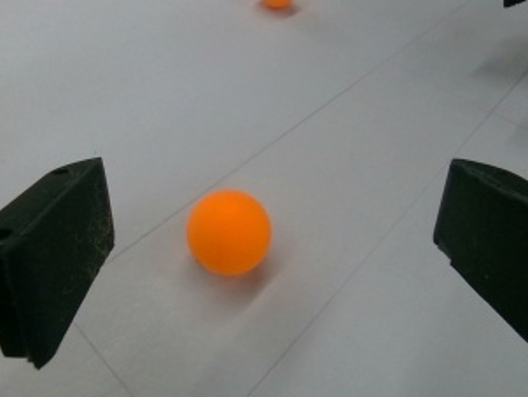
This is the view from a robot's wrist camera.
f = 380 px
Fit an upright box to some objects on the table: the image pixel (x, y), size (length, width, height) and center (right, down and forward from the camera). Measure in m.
- orange ball: [228, 231], [0.037, 0.031, 0.037], [-0.017, 0.022, 0.177] m

